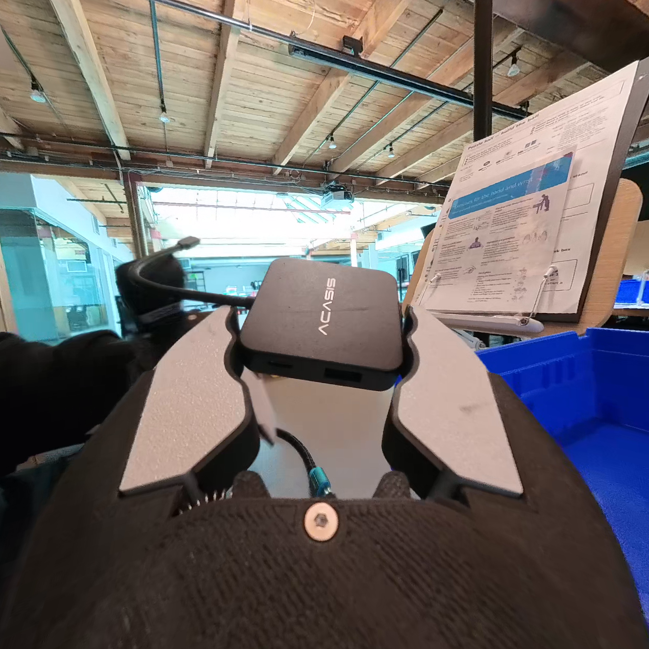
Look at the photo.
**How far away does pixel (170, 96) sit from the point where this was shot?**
It's roughly 11.6 feet from the lens.

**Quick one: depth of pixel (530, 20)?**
It's about 5.8 feet away.

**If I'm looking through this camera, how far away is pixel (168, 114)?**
It's 12.6 feet away.

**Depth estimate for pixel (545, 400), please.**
About 0.9 feet from the camera.

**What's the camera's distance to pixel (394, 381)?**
About 0.3 feet from the camera.

